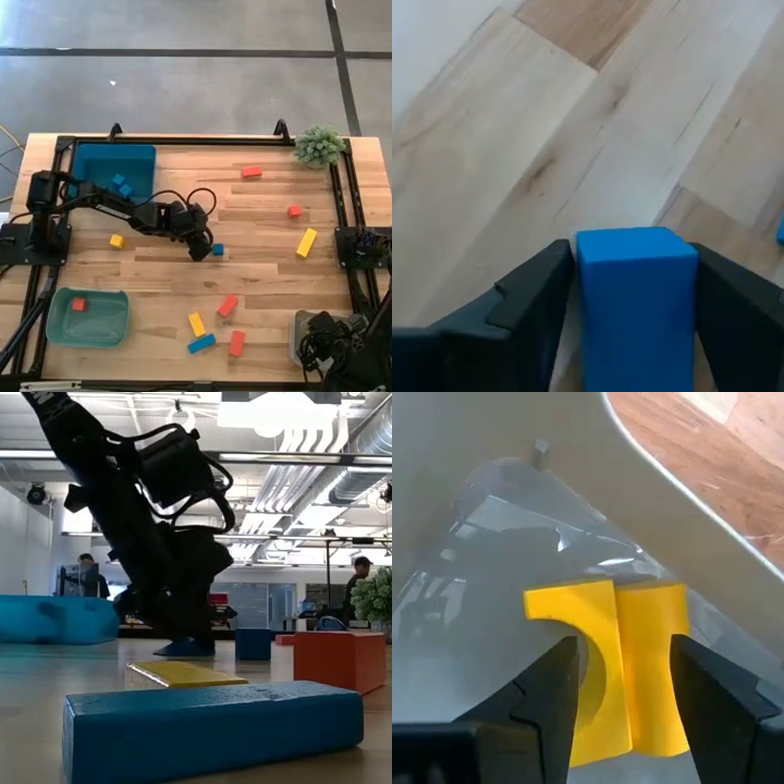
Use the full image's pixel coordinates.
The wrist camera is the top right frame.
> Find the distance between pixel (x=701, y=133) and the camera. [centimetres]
approximately 12.1 centimetres
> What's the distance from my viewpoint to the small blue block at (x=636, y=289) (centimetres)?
approximately 8.7 centimetres
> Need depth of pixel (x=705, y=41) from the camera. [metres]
approximately 0.129 metres
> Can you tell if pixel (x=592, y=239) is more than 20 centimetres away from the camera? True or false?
false
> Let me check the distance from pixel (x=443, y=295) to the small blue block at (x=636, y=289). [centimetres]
approximately 5.7 centimetres
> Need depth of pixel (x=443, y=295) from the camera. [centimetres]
approximately 10.4 centimetres
